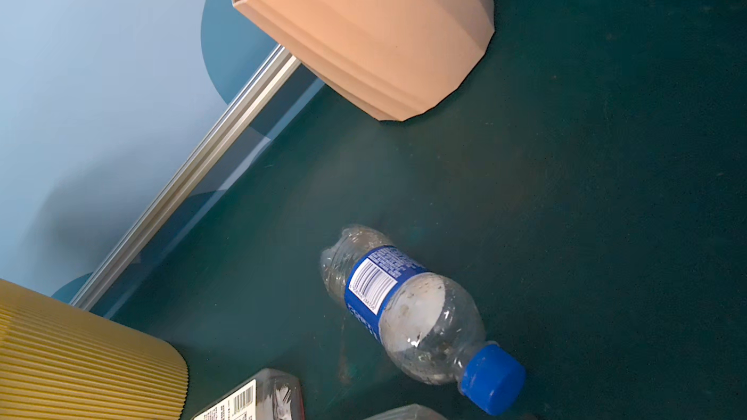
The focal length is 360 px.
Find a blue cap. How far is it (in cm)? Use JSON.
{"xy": [495, 375], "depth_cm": 18.0}
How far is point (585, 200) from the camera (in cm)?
22.3
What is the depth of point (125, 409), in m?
0.393
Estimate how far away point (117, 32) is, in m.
0.449
